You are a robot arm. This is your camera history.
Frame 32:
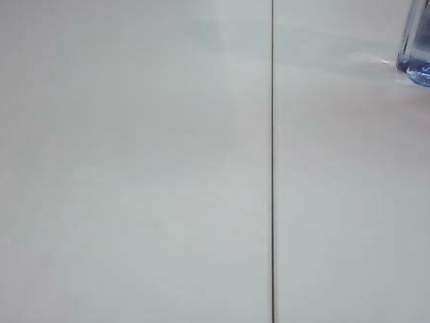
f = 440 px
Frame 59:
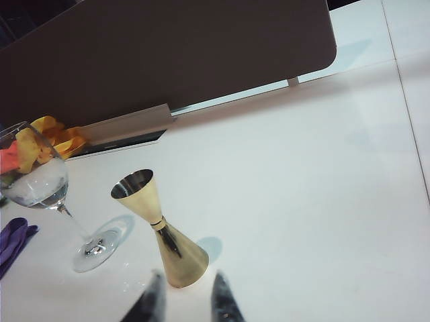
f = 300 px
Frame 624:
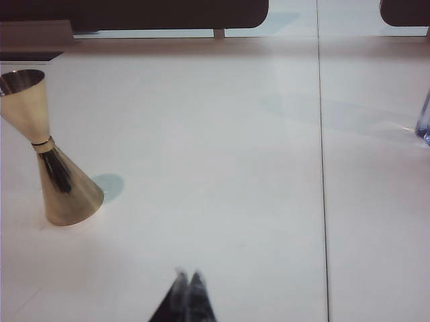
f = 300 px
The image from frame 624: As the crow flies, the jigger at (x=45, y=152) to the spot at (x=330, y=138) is 11.4 inches.
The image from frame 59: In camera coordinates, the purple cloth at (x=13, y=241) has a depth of 21.3 inches.
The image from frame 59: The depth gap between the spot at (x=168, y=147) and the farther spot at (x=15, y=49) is 7.2 inches.
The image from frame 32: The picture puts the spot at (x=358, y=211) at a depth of 10.0 inches.
